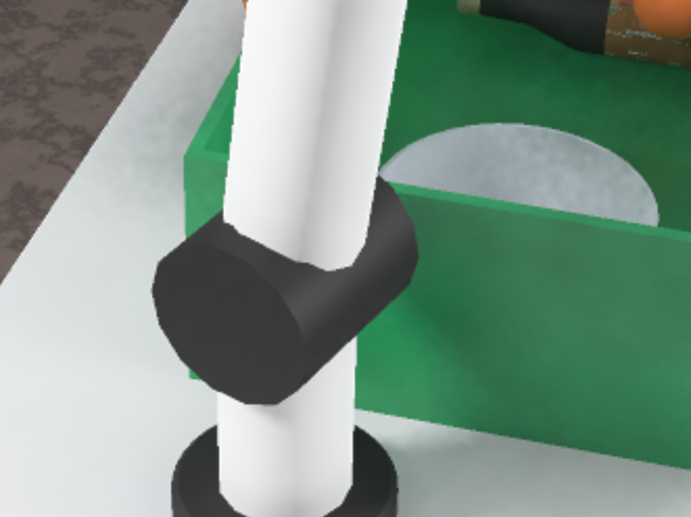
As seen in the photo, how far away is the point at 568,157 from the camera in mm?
1570

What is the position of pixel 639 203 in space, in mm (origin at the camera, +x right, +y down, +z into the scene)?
(196, -37, 1525)

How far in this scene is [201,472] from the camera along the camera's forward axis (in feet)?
4.352

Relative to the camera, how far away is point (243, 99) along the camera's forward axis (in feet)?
3.727

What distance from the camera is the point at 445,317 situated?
4.471ft

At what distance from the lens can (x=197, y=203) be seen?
4.455 ft

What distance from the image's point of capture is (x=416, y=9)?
178.9cm

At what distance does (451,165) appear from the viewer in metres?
1.572

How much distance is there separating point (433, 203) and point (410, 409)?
15.9 cm

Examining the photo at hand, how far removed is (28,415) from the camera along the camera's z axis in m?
1.414

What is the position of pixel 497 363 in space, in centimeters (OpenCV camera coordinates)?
(9.1, 6.3, 137.4)

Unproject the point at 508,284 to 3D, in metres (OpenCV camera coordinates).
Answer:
(0.094, 0.015, 1.336)

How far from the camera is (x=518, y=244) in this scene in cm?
131.7
